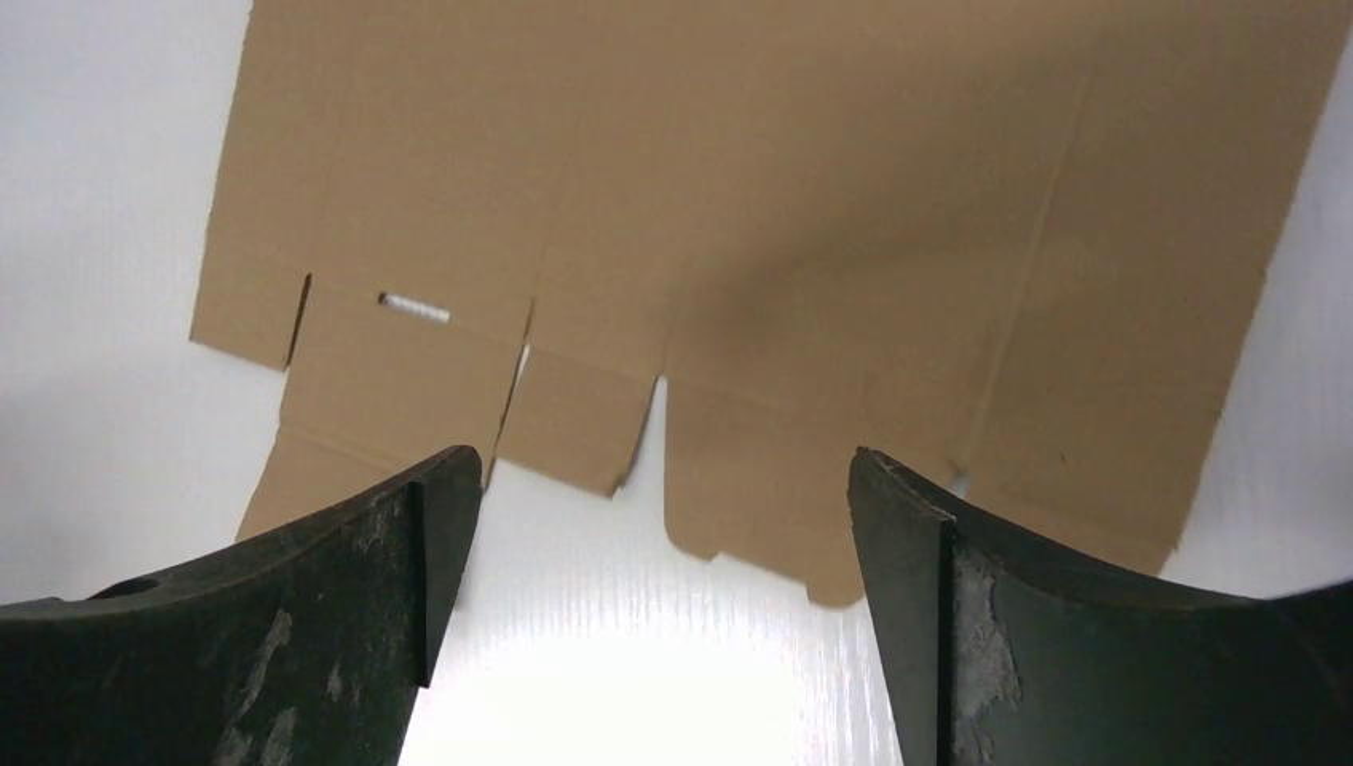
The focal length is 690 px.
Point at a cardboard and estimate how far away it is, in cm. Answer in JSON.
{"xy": [894, 216], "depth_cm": 19.2}
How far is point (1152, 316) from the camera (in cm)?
17.4
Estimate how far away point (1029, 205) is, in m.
0.18
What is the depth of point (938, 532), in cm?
9.6
